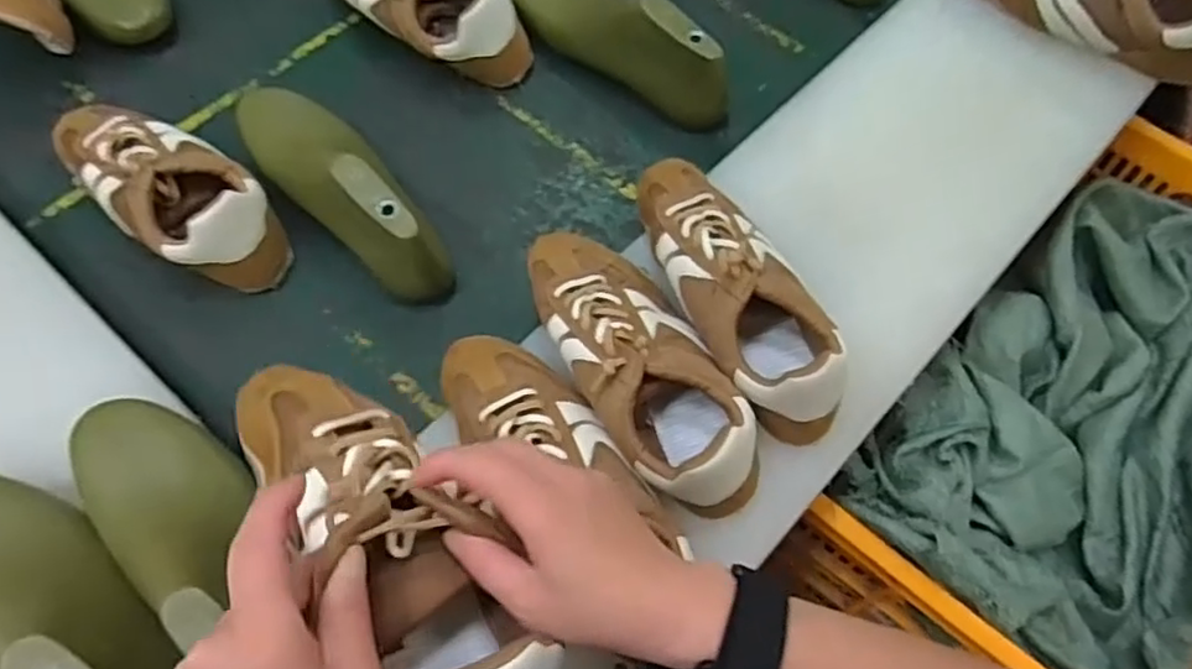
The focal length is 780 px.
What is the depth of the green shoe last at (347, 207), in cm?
65.7
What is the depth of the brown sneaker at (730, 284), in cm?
58.8
